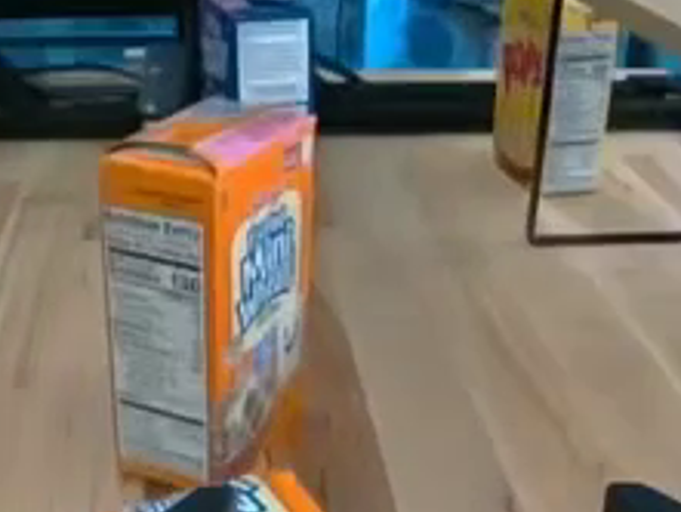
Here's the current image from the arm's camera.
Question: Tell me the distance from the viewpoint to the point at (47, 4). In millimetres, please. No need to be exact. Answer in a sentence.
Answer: It's 1025 mm away.

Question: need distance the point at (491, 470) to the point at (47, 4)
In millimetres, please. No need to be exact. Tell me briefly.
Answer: Just about 814 mm.

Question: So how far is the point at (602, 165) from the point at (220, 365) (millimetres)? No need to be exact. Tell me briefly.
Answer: About 438 mm, straight-line.

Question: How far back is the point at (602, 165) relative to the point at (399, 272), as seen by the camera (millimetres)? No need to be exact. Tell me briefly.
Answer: Looks like 168 mm.

